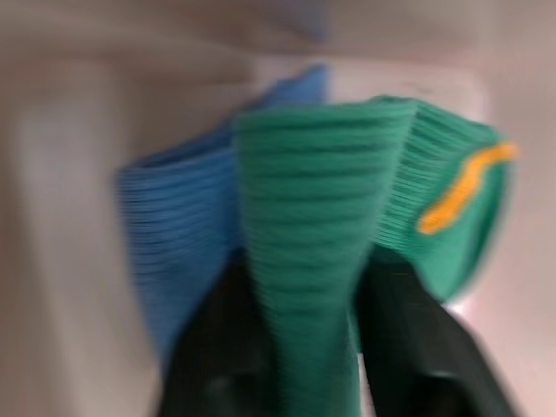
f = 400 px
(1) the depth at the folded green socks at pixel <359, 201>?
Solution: 60 millimeters
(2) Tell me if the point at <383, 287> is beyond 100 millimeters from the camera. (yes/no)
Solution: No
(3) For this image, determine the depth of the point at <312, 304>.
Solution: 65 millimeters
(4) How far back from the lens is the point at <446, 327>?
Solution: 63 millimeters
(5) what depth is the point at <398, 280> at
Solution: 69 millimeters
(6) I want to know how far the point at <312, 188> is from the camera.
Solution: 58 millimeters
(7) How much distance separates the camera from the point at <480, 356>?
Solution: 63 millimeters
